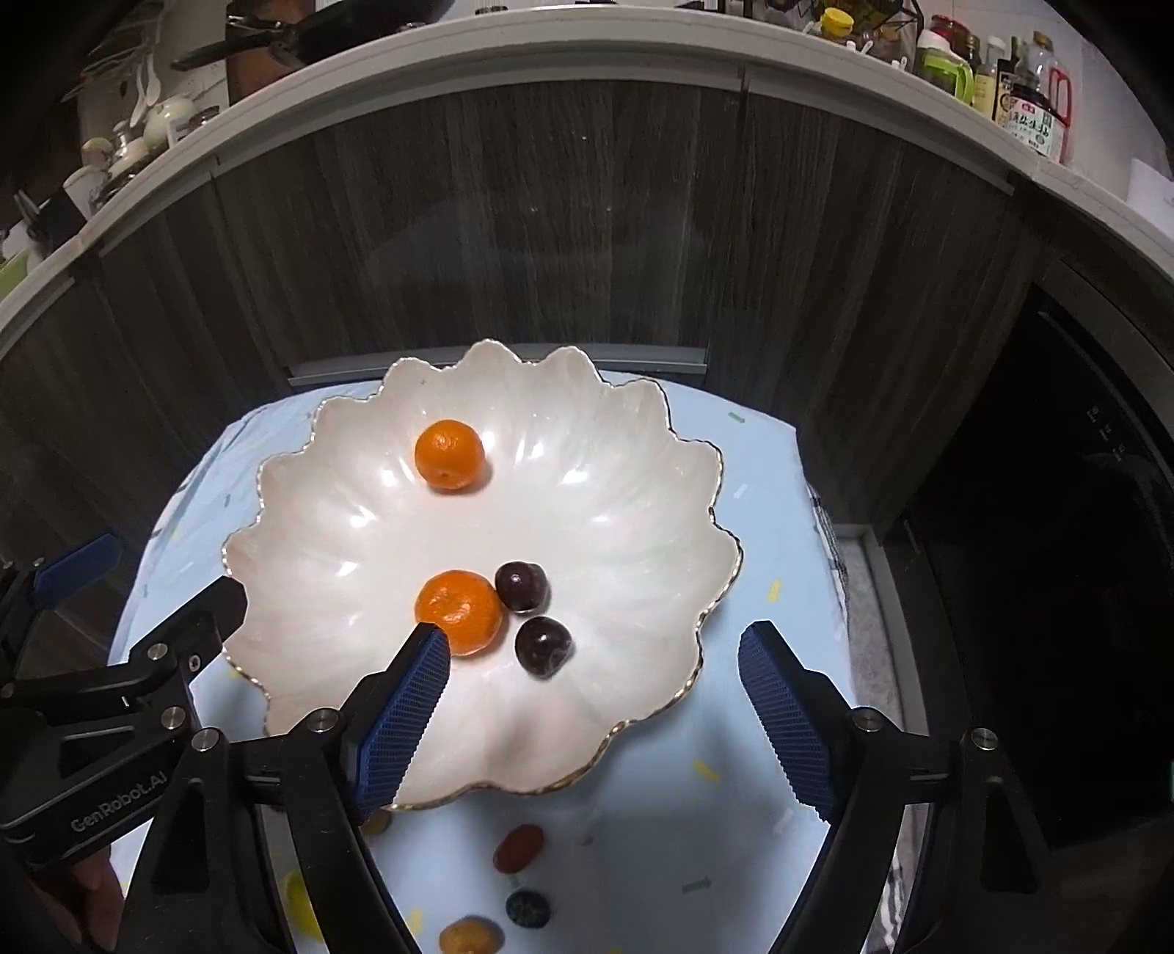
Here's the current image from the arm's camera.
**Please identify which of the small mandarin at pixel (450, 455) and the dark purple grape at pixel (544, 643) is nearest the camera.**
The dark purple grape

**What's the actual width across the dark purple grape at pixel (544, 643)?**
2.8cm

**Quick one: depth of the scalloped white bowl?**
29.6cm

